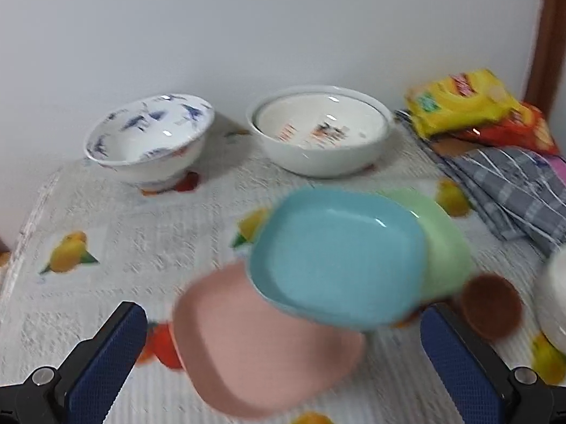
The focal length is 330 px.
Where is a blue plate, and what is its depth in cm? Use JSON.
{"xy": [339, 259], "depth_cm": 29.2}
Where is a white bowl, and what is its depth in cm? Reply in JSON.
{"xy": [150, 139], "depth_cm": 46.8}
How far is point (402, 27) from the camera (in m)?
0.465
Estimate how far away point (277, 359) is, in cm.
25.4
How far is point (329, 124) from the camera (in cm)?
50.4
